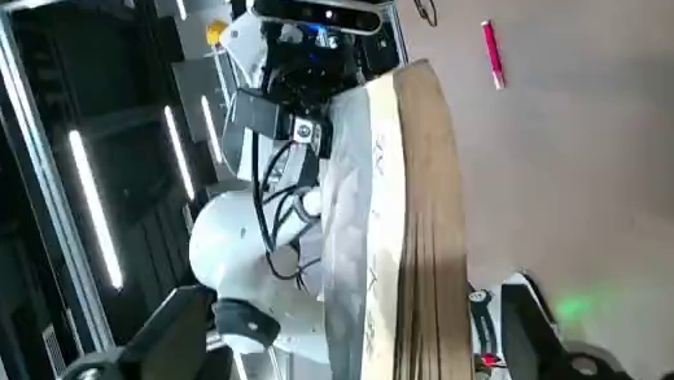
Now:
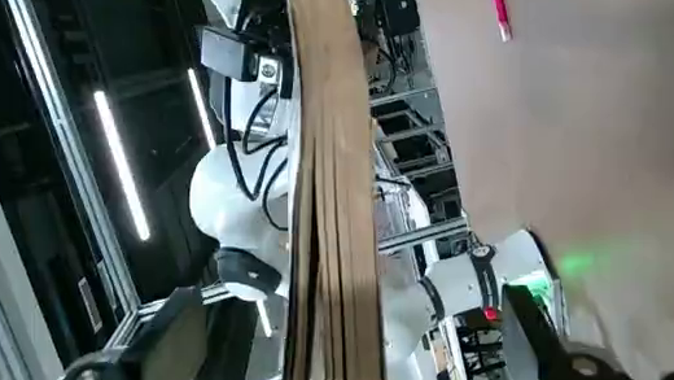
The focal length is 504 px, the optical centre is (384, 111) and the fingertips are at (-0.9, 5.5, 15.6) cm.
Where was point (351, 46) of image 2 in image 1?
[446, 136]
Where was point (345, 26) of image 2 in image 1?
[443, 121]
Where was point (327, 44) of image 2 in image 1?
[427, 136]
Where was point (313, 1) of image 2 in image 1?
[414, 99]
